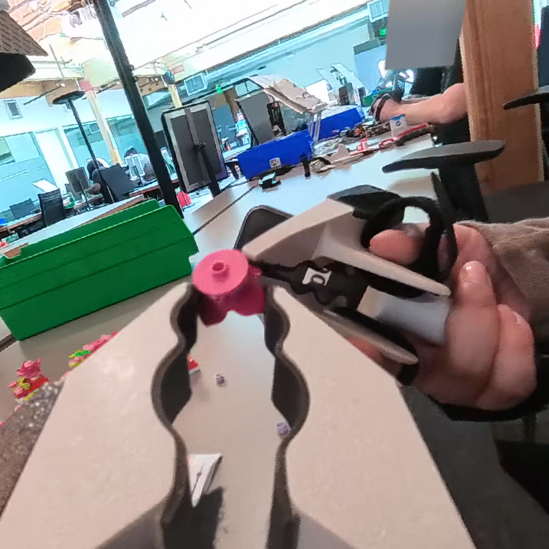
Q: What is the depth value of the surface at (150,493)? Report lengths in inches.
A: Close to 2.7 inches.
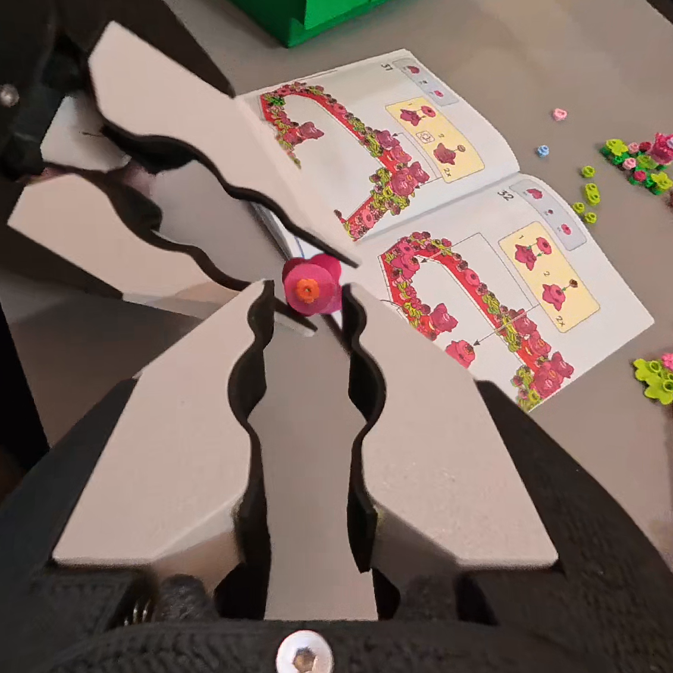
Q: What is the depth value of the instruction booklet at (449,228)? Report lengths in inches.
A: Close to 11.0 inches.
